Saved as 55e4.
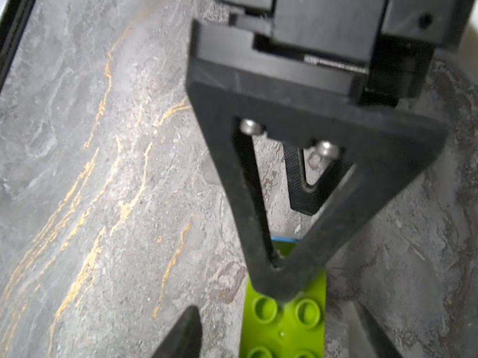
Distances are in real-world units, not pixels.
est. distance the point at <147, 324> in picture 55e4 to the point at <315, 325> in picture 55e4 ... 148mm
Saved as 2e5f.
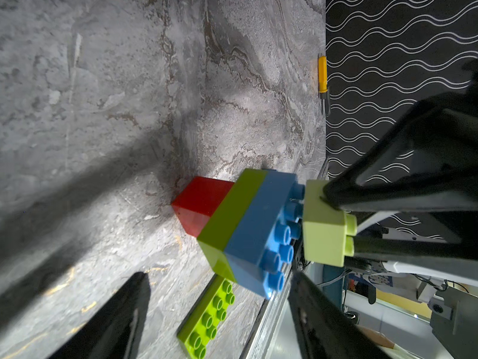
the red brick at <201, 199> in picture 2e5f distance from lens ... 140mm
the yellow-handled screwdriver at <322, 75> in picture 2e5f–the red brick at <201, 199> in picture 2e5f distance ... 471mm
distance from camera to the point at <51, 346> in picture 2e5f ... 90mm
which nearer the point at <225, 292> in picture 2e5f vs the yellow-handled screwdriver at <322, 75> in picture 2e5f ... the point at <225, 292> in picture 2e5f
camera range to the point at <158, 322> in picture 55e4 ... 227mm
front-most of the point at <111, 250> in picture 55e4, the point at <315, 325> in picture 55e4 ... the point at <315, 325> in picture 55e4
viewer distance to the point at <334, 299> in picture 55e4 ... 223mm
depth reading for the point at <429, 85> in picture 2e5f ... 510mm
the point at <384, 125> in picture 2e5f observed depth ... 591mm
